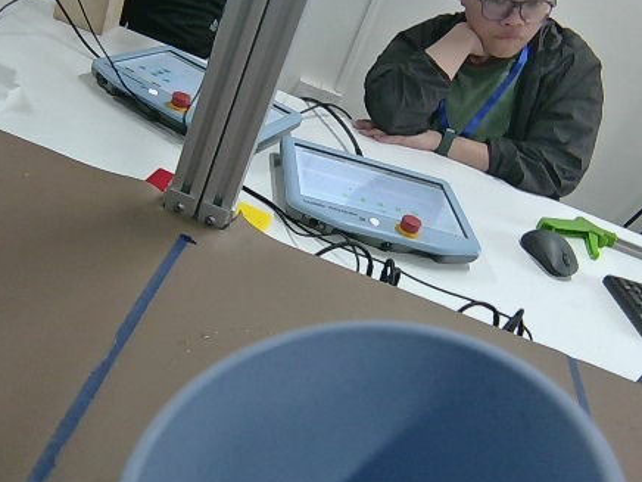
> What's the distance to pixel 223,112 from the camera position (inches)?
Measured from the camera, pixel 223,112 is 23.0 in away.
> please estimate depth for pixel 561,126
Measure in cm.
The distance from the camera to pixel 561,126 is 135.8 cm.
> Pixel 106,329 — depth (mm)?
From the lens, pixel 106,329 is about 498 mm away.
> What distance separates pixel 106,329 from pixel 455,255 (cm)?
The Euclidean distance from pixel 106,329 to pixel 455,255 measures 58.4 cm.
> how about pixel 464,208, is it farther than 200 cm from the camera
No.
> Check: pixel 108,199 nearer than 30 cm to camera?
No.
